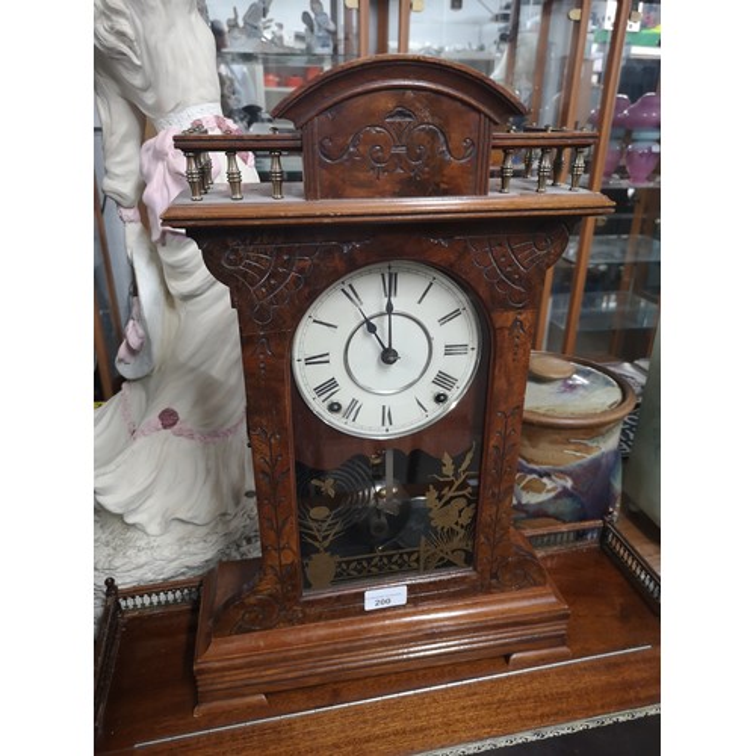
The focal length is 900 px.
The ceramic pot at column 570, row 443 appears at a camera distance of 98.6 cm.
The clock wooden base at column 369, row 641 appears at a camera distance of 80.5 cm.
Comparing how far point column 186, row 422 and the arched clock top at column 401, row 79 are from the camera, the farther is point column 186, row 422.
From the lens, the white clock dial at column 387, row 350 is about 73.7 cm away.
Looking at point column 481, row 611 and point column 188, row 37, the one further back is point column 188, row 37.
